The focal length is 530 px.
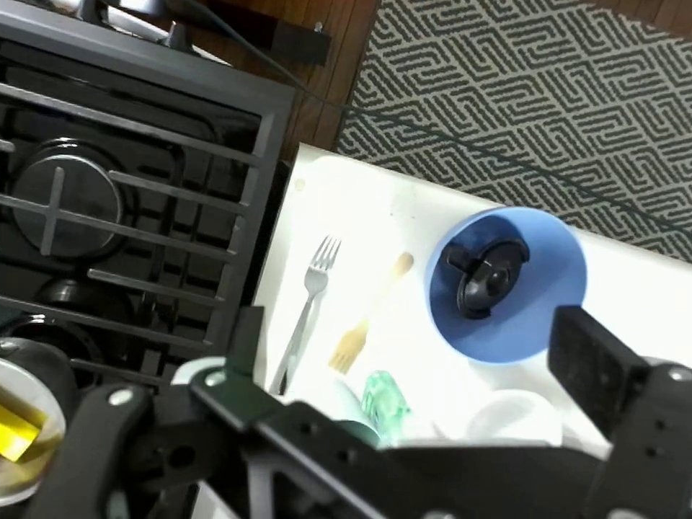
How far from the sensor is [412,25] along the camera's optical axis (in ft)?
4.893

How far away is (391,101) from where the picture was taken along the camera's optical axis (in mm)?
1531

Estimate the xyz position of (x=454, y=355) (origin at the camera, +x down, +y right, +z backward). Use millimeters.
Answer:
(113, 127, -636)

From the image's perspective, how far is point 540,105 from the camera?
1.608 meters

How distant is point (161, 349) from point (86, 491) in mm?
549

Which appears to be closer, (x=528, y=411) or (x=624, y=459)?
(x=624, y=459)

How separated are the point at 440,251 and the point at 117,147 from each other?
1.153 feet

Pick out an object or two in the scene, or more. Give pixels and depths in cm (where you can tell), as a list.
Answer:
- wooden fork (349, 347): 61.4 cm
- metal fork (313, 284): 59.1 cm
- cup (352, 412): 51.7 cm
- dark blue bowl (548, 309)

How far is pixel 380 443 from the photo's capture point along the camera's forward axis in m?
0.522

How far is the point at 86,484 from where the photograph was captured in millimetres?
81

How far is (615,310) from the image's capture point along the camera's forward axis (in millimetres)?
677

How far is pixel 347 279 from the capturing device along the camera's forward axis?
0.600m

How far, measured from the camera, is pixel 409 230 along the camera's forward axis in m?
0.602

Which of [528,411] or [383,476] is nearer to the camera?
[383,476]

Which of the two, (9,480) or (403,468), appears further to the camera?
(9,480)

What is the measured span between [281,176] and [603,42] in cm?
142.6

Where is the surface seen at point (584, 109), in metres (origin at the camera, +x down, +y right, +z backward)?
(-0.449, 0.709, -1.636)

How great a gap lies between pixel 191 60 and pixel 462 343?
0.404 m
